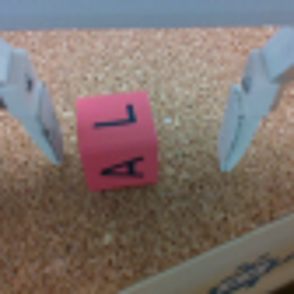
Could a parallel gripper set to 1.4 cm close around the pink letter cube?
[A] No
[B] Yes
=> A
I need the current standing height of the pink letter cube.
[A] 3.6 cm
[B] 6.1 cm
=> A
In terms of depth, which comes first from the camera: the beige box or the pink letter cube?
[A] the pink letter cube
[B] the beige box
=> A
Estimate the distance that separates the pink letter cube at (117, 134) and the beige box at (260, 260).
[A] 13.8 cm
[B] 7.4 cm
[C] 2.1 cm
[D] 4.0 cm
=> A
